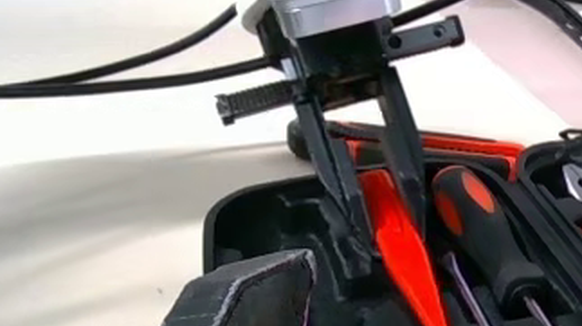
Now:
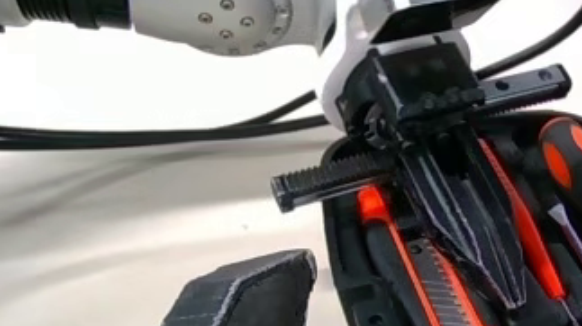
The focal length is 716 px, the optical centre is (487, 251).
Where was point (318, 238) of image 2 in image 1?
hidden
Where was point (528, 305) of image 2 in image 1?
out of view
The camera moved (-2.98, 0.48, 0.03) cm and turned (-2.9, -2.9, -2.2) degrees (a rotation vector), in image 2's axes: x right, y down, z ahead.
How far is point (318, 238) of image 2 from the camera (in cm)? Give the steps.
Match in image 1: hidden, so can't triangulate
Depth by eye ≈ 30.6 cm
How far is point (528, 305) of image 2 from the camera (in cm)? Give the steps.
Match in image 1: out of view, so can't triangulate
Depth by eye ≈ 25.5 cm
